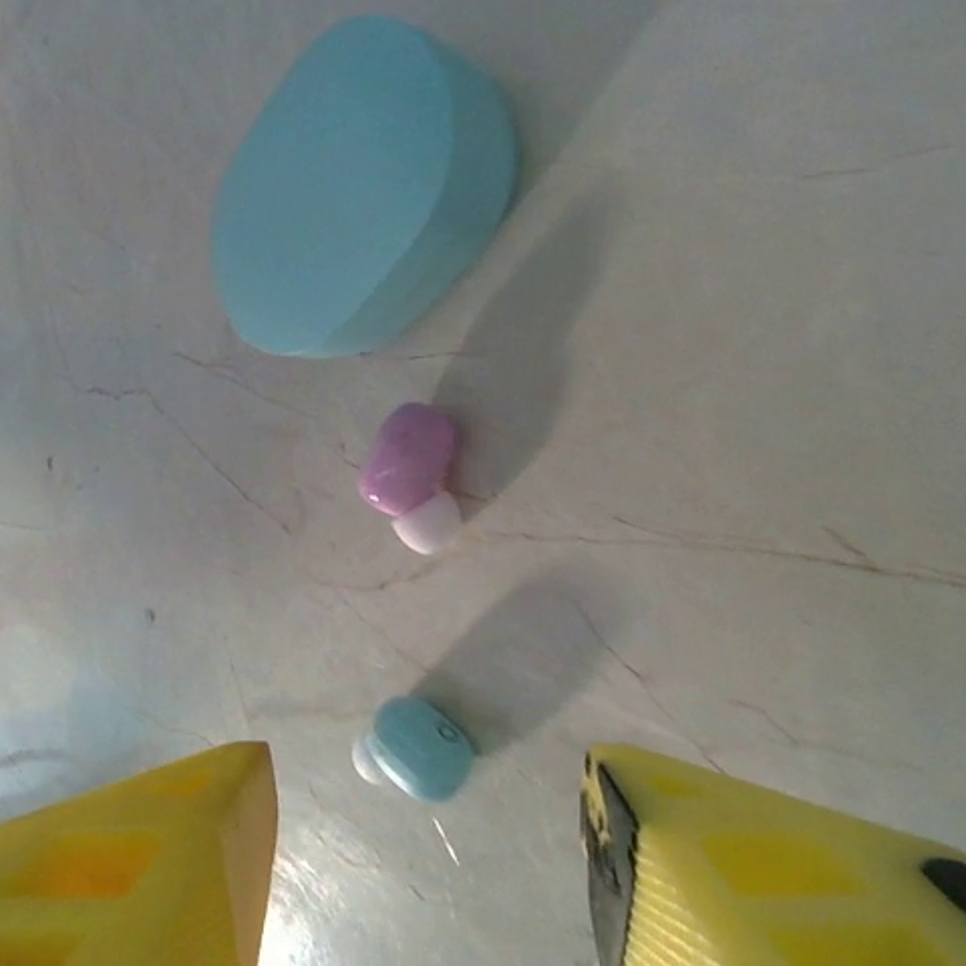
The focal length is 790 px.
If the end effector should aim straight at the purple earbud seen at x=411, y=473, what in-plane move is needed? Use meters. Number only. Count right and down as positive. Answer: -0.002, -0.013
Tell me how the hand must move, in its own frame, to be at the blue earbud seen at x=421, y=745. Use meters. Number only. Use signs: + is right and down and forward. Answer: -0.001, 0.036, 0.043
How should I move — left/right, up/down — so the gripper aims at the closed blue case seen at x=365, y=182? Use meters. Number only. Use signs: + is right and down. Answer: -0.010, -0.061
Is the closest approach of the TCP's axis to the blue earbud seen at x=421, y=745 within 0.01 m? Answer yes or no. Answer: No.
